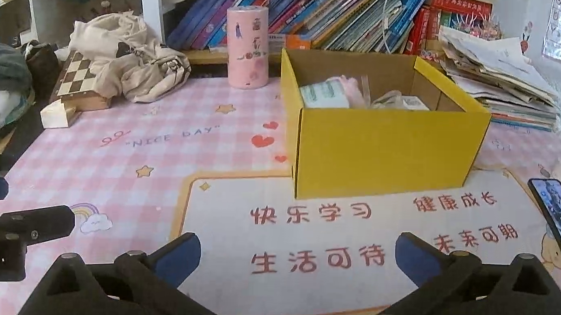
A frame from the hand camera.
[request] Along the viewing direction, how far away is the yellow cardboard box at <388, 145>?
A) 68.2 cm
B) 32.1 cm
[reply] B
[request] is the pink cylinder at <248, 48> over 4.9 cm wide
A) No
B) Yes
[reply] B
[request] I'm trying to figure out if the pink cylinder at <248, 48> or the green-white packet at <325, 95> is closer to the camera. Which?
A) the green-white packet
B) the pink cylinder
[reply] A
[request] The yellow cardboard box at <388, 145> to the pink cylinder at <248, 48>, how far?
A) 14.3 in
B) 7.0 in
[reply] A
